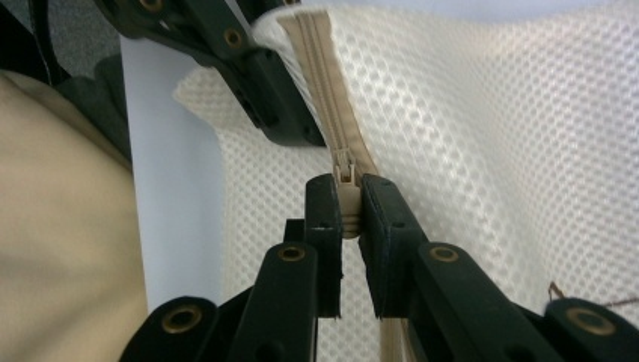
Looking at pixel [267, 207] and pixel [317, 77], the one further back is pixel [267, 207].
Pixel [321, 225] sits 7.4 cm from the camera.
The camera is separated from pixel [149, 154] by 15.6 cm.
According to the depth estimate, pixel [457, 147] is 9.3 cm from the camera.
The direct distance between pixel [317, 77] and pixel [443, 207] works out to 5.2 cm.
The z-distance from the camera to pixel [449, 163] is 9.1 cm.
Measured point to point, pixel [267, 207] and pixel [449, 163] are 8.2 cm apart.
